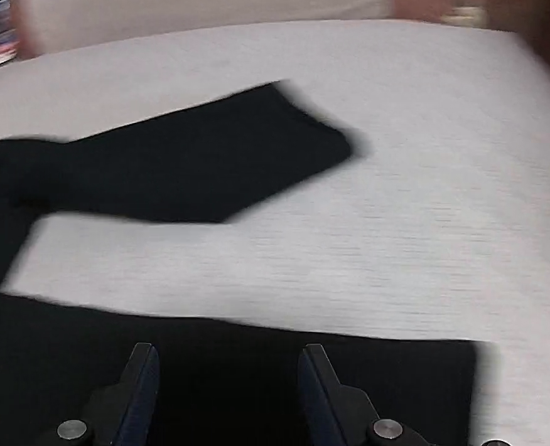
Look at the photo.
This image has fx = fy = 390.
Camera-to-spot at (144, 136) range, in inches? 11.8 inches
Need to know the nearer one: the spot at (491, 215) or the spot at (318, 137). the spot at (491, 215)
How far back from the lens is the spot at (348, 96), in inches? 12.9 inches
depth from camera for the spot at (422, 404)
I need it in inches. 5.8 inches
